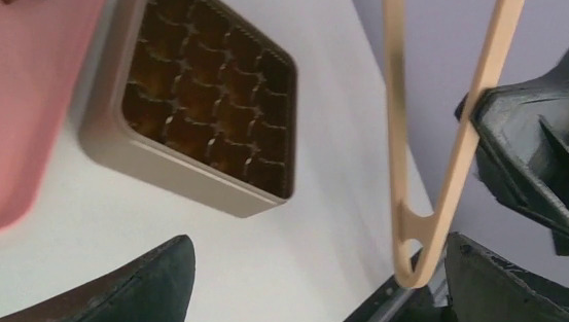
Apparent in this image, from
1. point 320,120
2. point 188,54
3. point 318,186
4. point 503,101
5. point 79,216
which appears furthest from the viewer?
point 320,120

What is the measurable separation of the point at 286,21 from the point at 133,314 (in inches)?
22.87

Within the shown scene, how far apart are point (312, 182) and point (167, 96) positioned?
23.2 cm

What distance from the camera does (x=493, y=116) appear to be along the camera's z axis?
0.541ft

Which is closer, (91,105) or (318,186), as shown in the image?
(91,105)

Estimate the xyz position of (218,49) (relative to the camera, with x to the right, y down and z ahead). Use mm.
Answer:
(-63, -107, 445)

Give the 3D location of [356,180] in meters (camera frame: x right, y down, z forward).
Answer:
(0.105, 0.029, 0.634)

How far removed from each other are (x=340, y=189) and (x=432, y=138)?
1.070ft

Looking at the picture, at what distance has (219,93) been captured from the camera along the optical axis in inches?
16.68

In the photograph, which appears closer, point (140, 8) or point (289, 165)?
point (140, 8)

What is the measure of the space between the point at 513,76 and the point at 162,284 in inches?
30.08

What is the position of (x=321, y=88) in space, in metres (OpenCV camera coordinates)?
(0.055, -0.103, 0.644)

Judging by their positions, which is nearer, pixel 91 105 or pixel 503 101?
pixel 503 101

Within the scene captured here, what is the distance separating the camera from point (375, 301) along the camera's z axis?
57.5cm

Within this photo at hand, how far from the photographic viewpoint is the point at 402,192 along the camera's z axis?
19.8cm

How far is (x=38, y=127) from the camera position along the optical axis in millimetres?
335

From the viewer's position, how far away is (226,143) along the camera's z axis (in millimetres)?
412

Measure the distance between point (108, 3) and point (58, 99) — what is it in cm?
12.0

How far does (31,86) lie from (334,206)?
36.1 centimetres

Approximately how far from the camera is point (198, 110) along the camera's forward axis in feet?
1.321

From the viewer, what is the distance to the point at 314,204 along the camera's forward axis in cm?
54.6

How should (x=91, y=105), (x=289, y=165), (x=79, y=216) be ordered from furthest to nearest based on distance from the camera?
(x=289, y=165), (x=91, y=105), (x=79, y=216)

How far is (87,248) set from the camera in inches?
13.08
